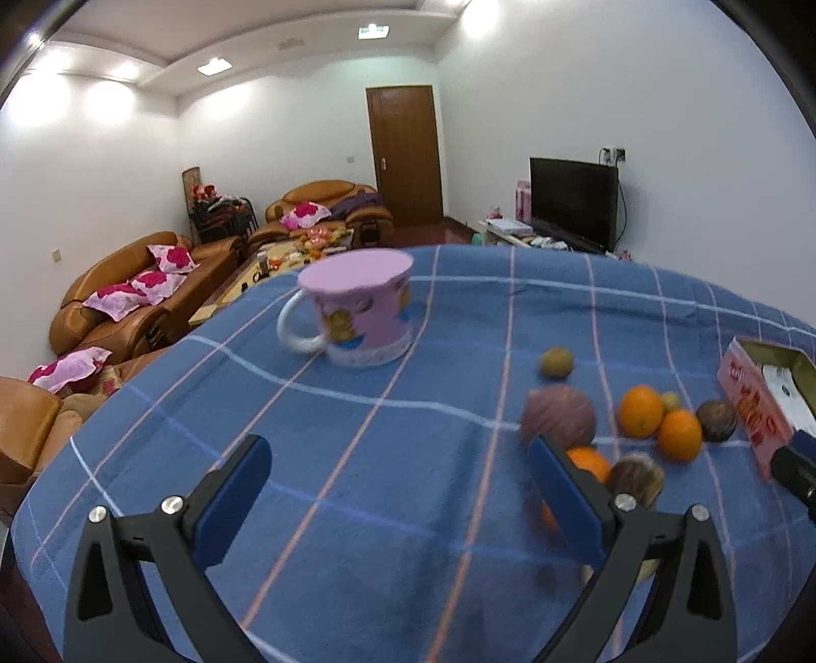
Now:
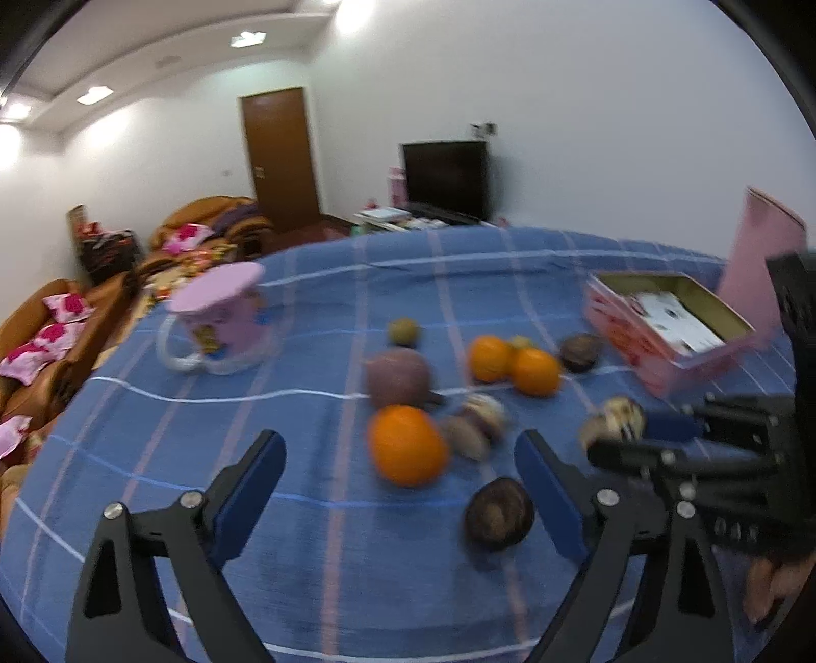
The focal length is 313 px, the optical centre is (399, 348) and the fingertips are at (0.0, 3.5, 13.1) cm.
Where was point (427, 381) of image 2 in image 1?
[592, 427]
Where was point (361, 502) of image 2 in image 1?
[499, 550]
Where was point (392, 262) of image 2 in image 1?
[542, 282]
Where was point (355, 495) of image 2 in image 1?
[492, 541]
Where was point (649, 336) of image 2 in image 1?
[775, 415]
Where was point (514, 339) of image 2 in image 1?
[665, 395]
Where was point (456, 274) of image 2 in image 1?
[605, 309]
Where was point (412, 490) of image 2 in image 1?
[555, 545]
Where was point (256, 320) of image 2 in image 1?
[400, 315]
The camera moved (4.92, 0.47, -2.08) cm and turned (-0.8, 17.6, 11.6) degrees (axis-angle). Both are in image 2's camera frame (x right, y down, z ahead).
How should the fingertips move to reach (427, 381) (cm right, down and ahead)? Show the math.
In image 1: (592, 427)
Lens distortion: too large to triangulate
Depth: about 19.9 cm
Right of the camera = (x - centre x) * depth / focal length = (427 - 399) * 19.9 / 313 = 1.8 cm
Down from the camera = (y - centre y) * depth / focal length = (381 - 348) * 19.9 / 313 = 2.1 cm
Offset = (right, down, depth) - fingertips = (1.8, 2.1, 19.9) - (0.0, 3.5, 13.1) = (1.8, -1.4, 6.8) cm
If I closed now, would that point be between the fingertips? no
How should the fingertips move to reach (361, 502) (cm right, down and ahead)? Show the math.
In image 1: (499, 550)
Lens distortion: too large to triangulate
Depth: about 16.6 cm
Right of the camera: about -2.2 cm
Down from the camera: about 9.0 cm
Offset = (right, down, depth) - fingertips = (-2.2, 9.0, 16.6) - (0.0, 3.5, 13.1) = (-2.2, 5.5, 3.5) cm
If I closed now, would that point be between the fingertips? no
